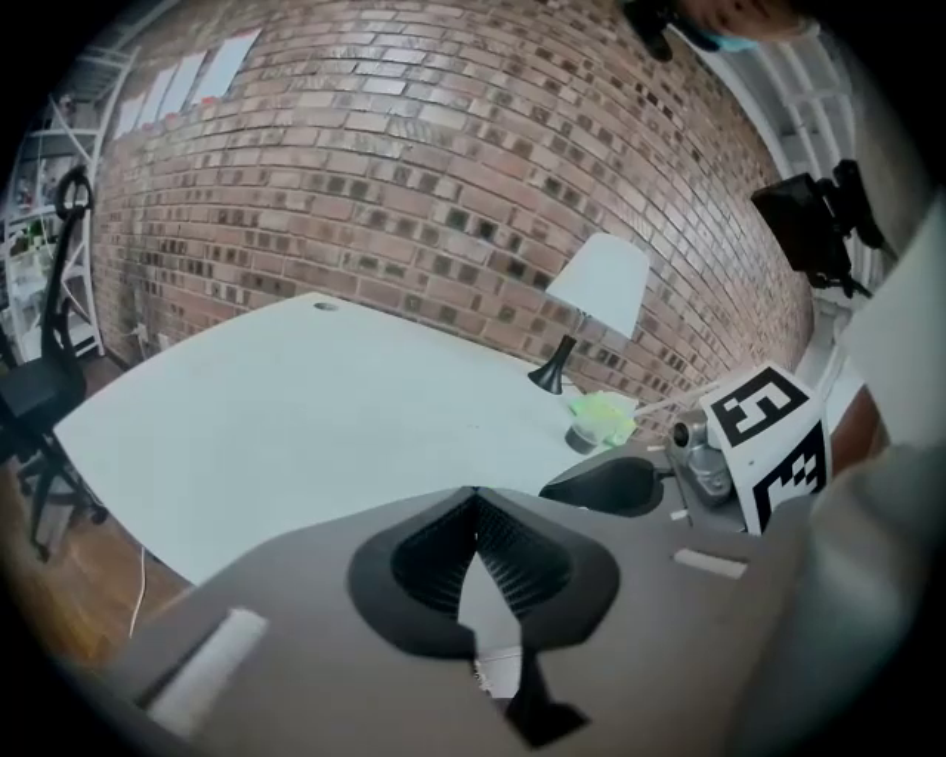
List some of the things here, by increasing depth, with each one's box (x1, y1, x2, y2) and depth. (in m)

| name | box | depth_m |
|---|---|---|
| clear plastic cup | [566, 407, 624, 454] | 0.320 |
| white table lamp | [528, 234, 649, 395] | 0.363 |

